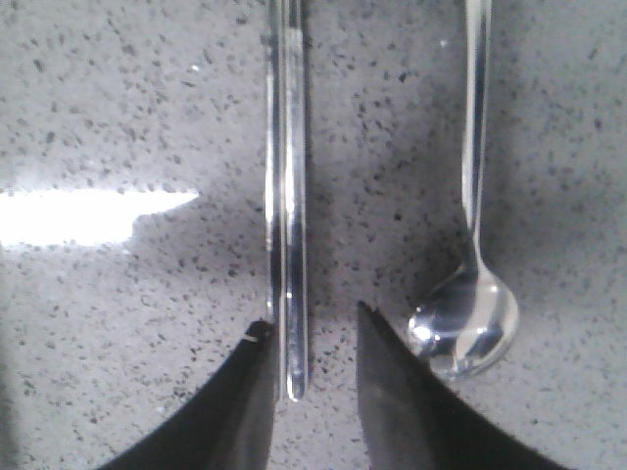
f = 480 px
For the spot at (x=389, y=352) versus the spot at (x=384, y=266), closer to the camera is the spot at (x=389, y=352).
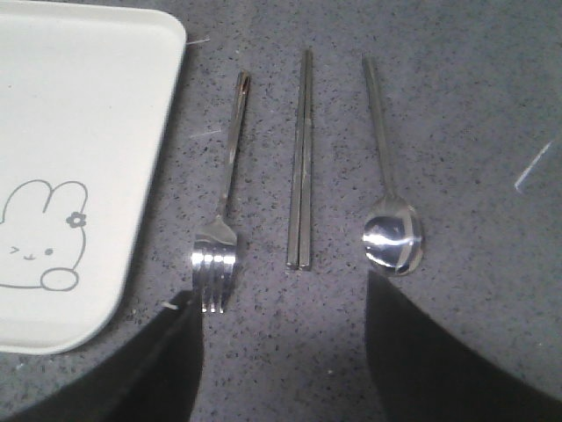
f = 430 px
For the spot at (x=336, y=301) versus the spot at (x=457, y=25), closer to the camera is the spot at (x=336, y=301).
